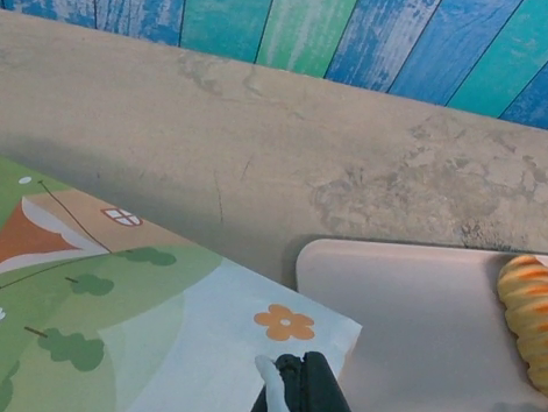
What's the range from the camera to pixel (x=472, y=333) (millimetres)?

431

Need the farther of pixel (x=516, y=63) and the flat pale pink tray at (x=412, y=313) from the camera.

pixel (x=516, y=63)

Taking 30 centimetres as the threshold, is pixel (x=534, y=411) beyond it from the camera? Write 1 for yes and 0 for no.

1

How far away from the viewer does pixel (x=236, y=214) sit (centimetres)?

43.7

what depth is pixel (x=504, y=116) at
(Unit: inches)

26.4

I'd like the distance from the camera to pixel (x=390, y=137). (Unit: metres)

0.557

